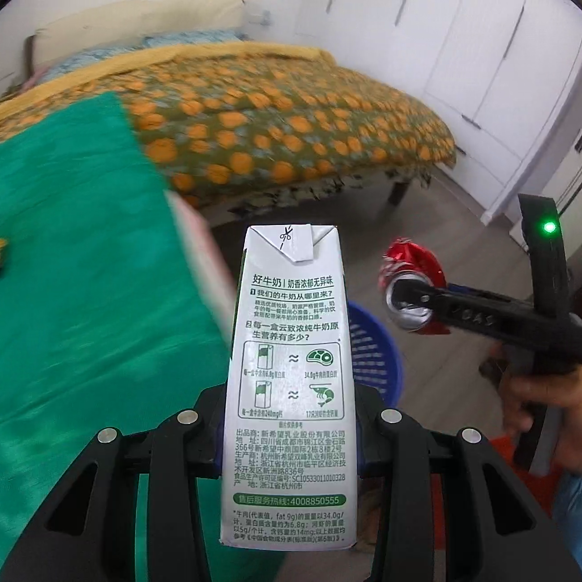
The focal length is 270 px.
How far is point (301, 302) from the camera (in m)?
0.095
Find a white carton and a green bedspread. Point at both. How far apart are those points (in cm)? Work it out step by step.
White carton: at (290, 415), depth ~ 7.5 cm
Green bedspread: at (96, 330), depth ~ 14.9 cm
Difference across the image ~ 13.1 cm
Depth difference = 14.9 - 7.5 = 7.4 cm
Distance = sqrt(difference across the image**2 + depth difference**2) = sqrt(13.1**2 + 7.4**2) = 15.0 cm
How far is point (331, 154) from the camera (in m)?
0.541
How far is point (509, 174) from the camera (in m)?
1.099
